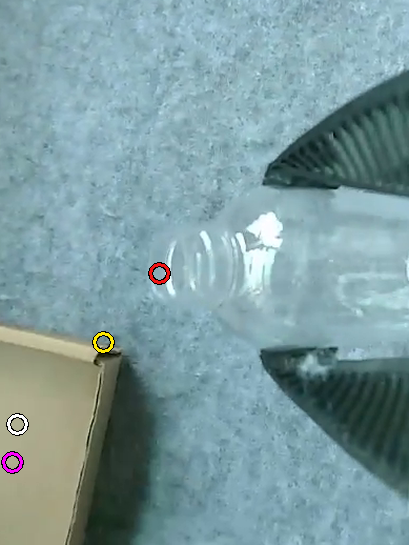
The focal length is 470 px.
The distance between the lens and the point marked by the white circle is 22.3 cm.
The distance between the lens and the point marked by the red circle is 22.8 cm.
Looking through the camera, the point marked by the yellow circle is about 22.6 cm away.
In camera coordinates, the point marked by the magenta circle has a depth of 22.1 cm.
